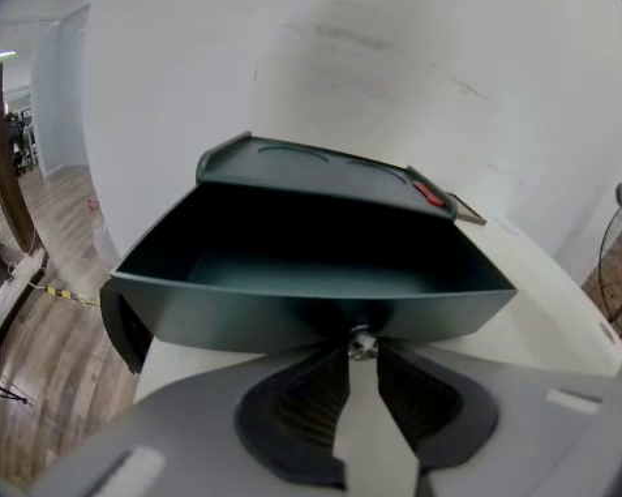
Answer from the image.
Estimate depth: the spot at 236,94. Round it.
34 centimetres.

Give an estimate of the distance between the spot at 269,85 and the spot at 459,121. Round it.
44 centimetres.

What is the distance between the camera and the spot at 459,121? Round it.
34 centimetres.

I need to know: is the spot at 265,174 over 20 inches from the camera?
No.

